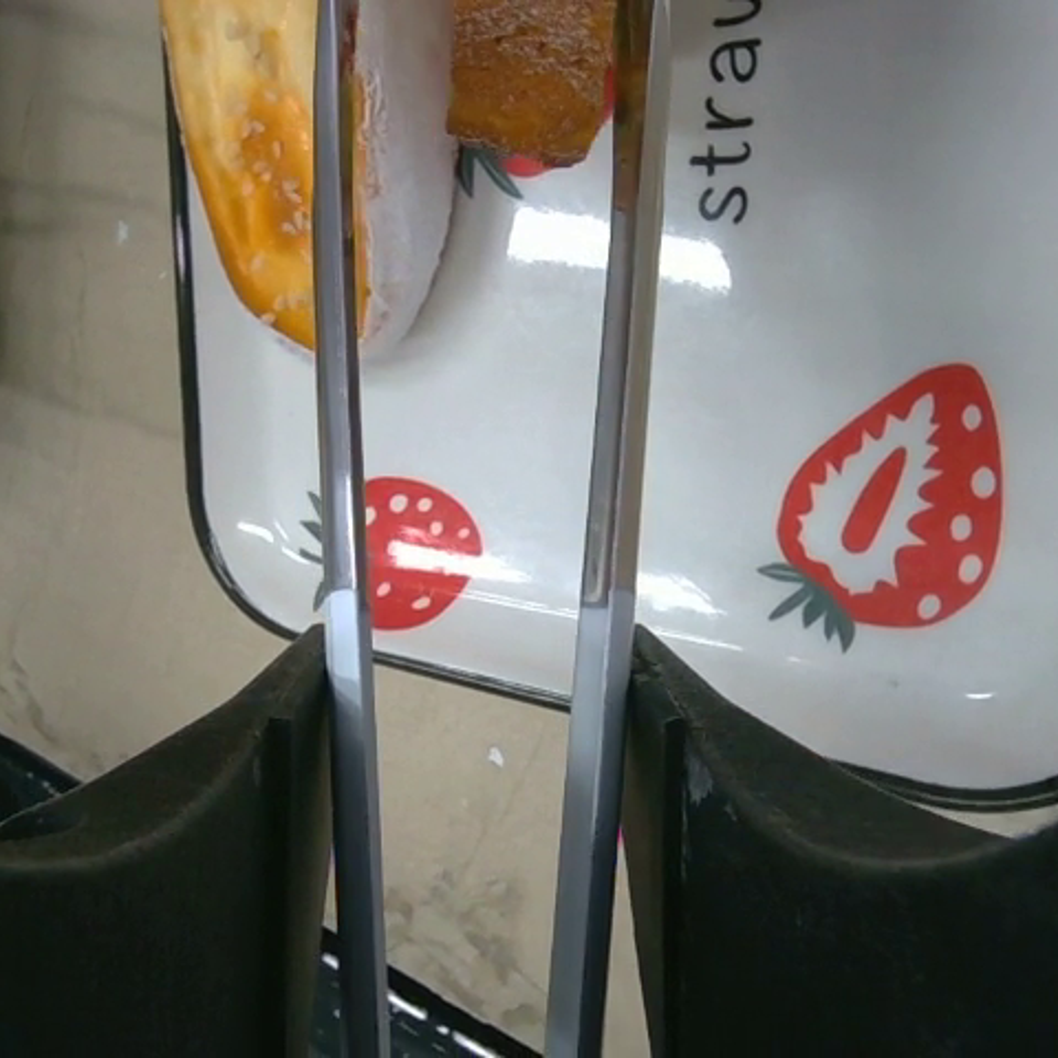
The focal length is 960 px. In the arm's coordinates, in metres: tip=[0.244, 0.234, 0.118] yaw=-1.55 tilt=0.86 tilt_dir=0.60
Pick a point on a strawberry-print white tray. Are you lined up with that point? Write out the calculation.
Strawberry-print white tray: at (995, 192)
Going straight down, the gripper lands at: (705, 532)
Error right in the picture ≈ 0.058 m
Error up in the picture ≈ 0.075 m
Picture right, in the arm's axes = (cos(yaw), sin(yaw)) = (cos(-1.55), sin(-1.55)) = (0.021, -1.000)
Picture up, in the arm's axes = (-sin(yaw), cos(yaw)) = (1.000, 0.021)
Move = error right × picture right + error up × picture up = 0.058 × (0.021, -1.000) + 0.075 × (1.000, 0.021) = (0.076, -0.056) m
Target = tip + move = (0.244, 0.234) + (0.076, -0.056) = (0.320, 0.178) m
Length of the move = √(0.076² + (-0.056)²) = 0.094 m
Lined up (within 0.02 m)? 0.094 ≥ 0.02, so no
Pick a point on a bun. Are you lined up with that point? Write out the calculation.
Bun: at (404, 54)
Going straight down, the gripper lands at: (705, 532)
Error right in the picture ≈ -0.065 m
Error up in the picture ≈ 0.111 m
Picture right, in the arm's axes = (cos(yaw), sin(yaw)) = (cos(-1.55), sin(-1.55)) = (0.021, -1.000)
Picture up, in the arm's axes = (-sin(yaw), cos(yaw)) = (1.000, 0.021)
Move = error right × picture right + error up × picture up = -0.065 × (0.021, -1.000) + 0.111 × (1.000, 0.021) = (0.110, 0.067) m
Target = tip + move = (0.244, 0.234) + (0.110, 0.067) = (0.354, 0.301) m
Length of the move = √(0.110² + 0.067²) = 0.129 m
Lined up (within 0.02 m)? 0.129 ≥ 0.02, so no
